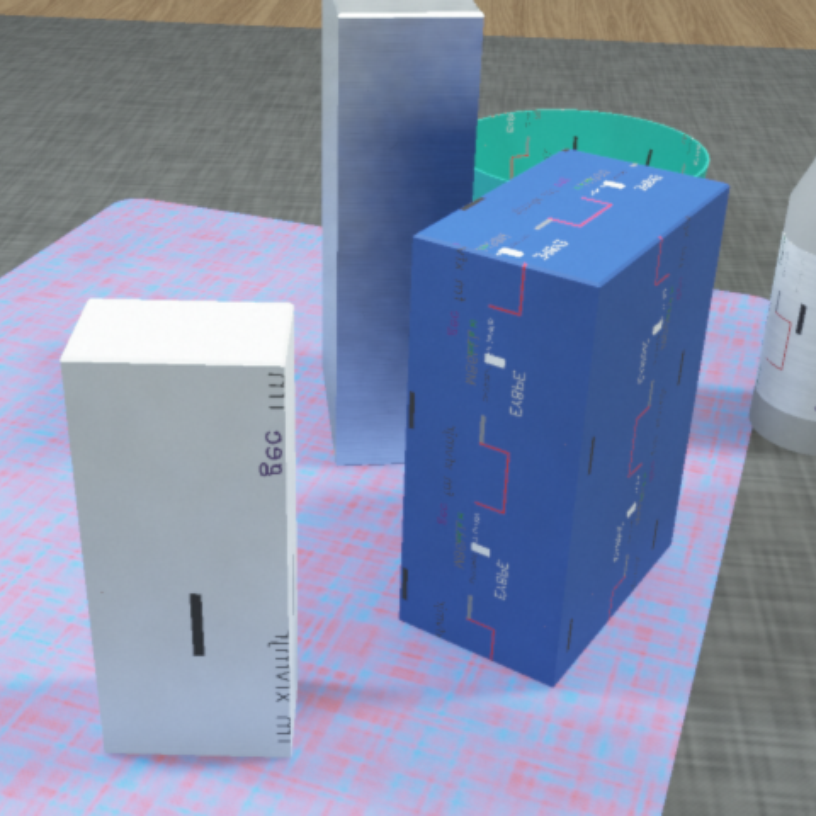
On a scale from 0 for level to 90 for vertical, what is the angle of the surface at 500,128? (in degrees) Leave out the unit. 85
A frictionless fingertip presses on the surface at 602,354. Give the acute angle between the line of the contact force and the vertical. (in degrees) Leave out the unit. 90
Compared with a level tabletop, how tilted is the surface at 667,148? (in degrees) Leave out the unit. 84
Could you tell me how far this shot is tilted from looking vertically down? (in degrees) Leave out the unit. 60
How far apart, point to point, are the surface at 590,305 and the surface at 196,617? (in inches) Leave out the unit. 5
